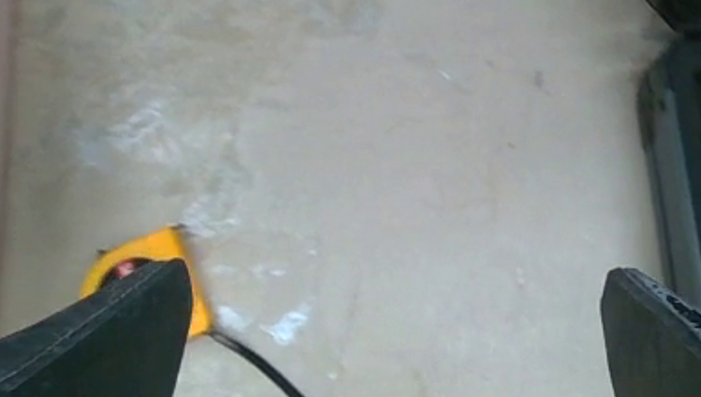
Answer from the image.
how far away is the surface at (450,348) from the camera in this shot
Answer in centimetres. Depth: 41.0cm.
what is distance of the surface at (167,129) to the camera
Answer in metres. 0.437m.
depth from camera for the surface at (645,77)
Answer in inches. It's roughly 15.8in from the lens.
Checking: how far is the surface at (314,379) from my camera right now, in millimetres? Roughly 410mm.
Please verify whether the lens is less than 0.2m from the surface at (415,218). No
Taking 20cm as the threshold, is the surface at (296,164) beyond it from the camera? Yes
